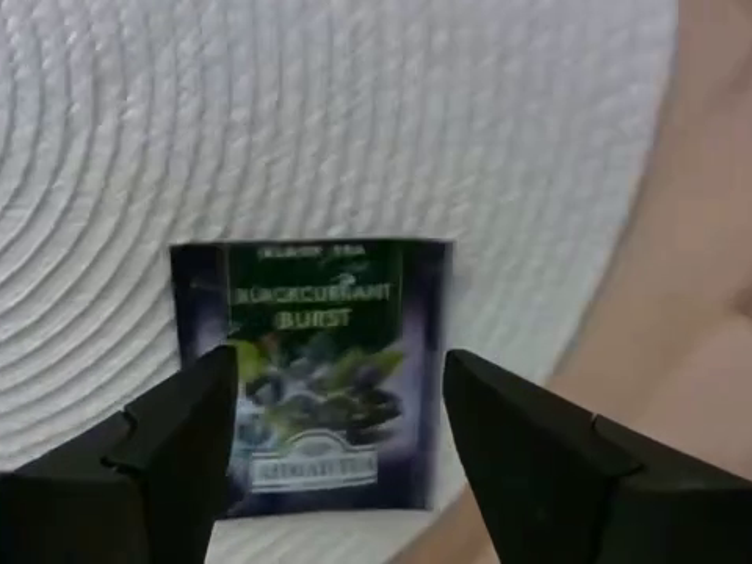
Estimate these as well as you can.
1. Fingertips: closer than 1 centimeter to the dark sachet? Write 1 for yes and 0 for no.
0
